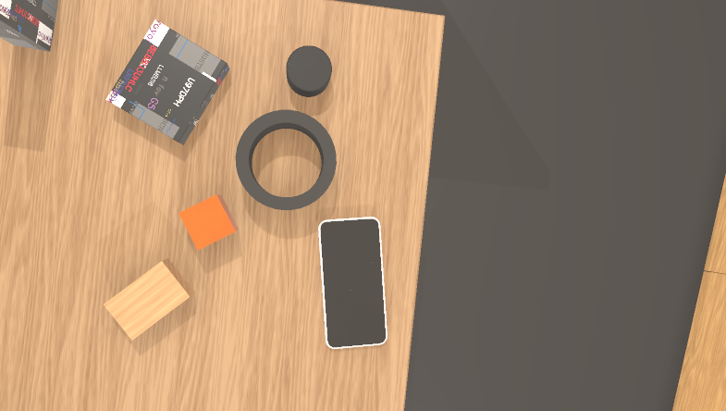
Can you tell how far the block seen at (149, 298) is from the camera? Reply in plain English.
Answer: Roughly 24.3in from the viewpoint.
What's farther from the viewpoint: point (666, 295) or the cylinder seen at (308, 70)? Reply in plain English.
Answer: That's point (666, 295).
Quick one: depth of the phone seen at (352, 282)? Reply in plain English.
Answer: About 26.2in from the camera.
